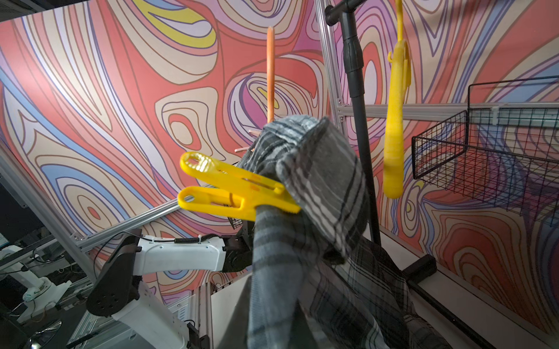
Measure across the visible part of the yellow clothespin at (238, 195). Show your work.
Real size ~ 2.4 cm
Edges: (234, 218), (243, 169)
Size in the image = sqrt((243 - 234)**2 + (218 - 169)**2) = 50 px
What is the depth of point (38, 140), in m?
0.54
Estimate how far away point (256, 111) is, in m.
0.71
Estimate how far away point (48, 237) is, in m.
0.68
